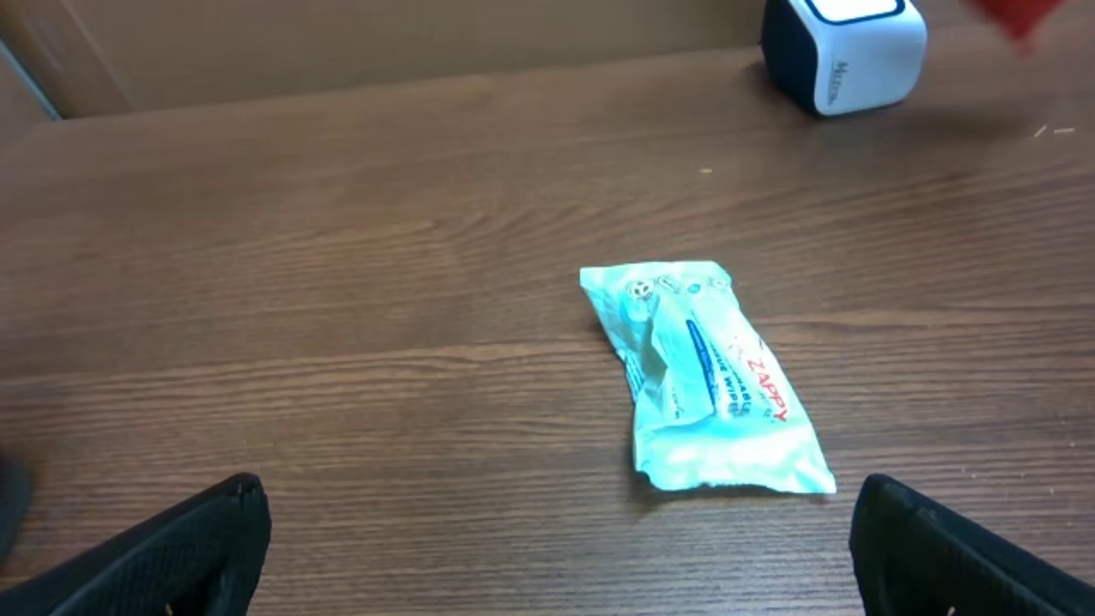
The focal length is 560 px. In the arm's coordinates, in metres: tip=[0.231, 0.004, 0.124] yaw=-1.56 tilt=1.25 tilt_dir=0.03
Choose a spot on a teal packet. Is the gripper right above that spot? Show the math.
Teal packet: at (724, 430)
Going straight down, the gripper lands: below the picture
Offset right in the picture ≈ 0.066 m
Offset up in the picture ≈ 0.087 m
Picture right, in the arm's axes = (cos(yaw), sin(yaw)) = (cos(-1.56), sin(-1.56)) = (0.011, -1.000)
Picture up, in the arm's axes = (-sin(yaw), cos(yaw)) = (1.000, 0.011)
Move = offset right * picture right + offset up * picture up = 0.066 * (0.011, -1.000) + 0.087 * (1.000, 0.011) = (0.088, -0.065) m
Target = tip + move = (0.231, 0.004) + (0.088, -0.065) = (0.319, -0.061) m
Length of the move = sqrt(0.088^2 + (-0.065)^2) = 0.109 m
Lined up (within 0.02 m)? 0.109 >= 0.02, so no
